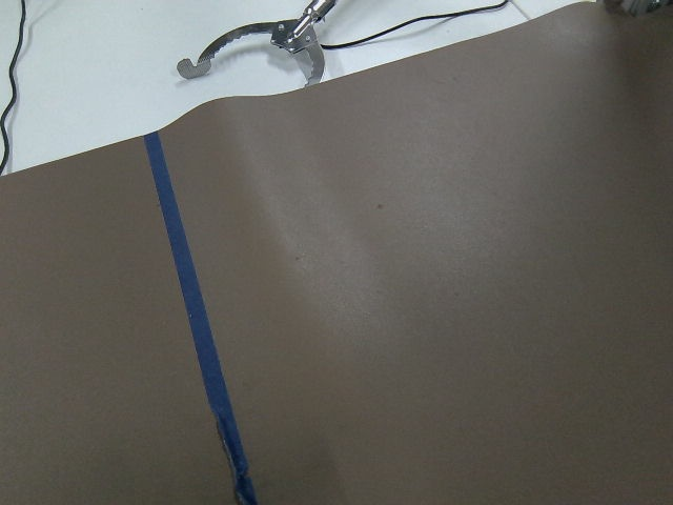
Query: Depth check: which is nearer the camera, point (94, 82) or point (78, 299)?
Result: point (78, 299)
Query: Compared with point (195, 251), is point (502, 459) farther from the camera? True or false?
Result: False
Query: Give the 3D distance separating point (78, 299) and point (195, 251). Give it in mm. Number only.
Result: 69
Query: Distance from camera: which is greater, point (548, 102) or point (495, 222)?
Result: point (548, 102)
Query: At what distance from the camera does point (75, 324) appear? Give it in mm. Number only.
Result: 269
